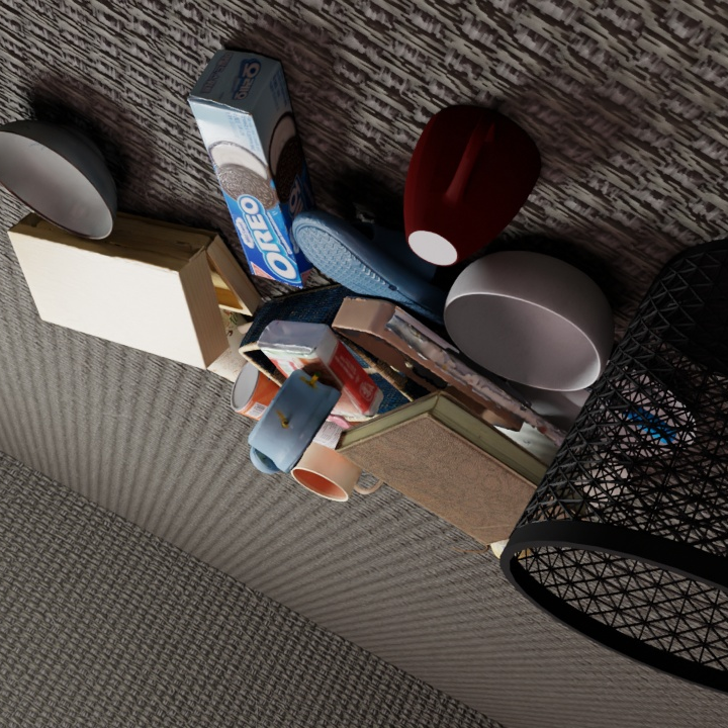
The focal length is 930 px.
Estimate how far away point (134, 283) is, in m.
0.953
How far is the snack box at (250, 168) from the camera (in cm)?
76.0
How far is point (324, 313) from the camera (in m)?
0.925
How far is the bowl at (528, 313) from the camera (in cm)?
73.5
